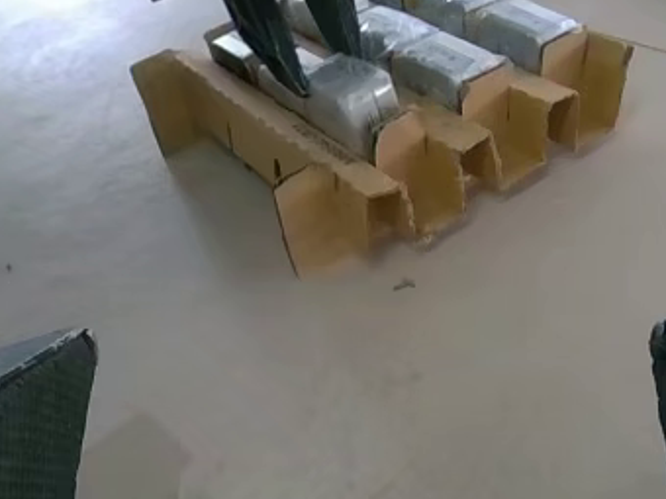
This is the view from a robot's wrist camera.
Prompt: How much distance separates the camera from the spot at pixel (606, 42), in inches?
Response: 13 inches

Prompt: Depth check: which is nearer the camera, the tray located at (335, 210) or the spot at pixel (30, 210)?
Response: the tray located at (335, 210)

Prompt: Work out how far the spot at pixel (541, 411) is from the camera's viewpoint. Answer in inches.
Response: 10 inches

Prompt: Between the tray located at (335, 210) and the spot at pixel (30, 210), how far is it, in inches?
Response: 7 inches

Prompt: Which lies at the greater depth: the spot at pixel (277, 165) or the spot at pixel (187, 357)?
Response: the spot at pixel (277, 165)

Prompt: How much distance separates the camera from the spot at pixel (567, 173), in inches?
Response: 13 inches

Prompt: What's the 3D distance the spot at pixel (567, 173) to the spot at pixel (277, 165), in inches?
Response: 5 inches

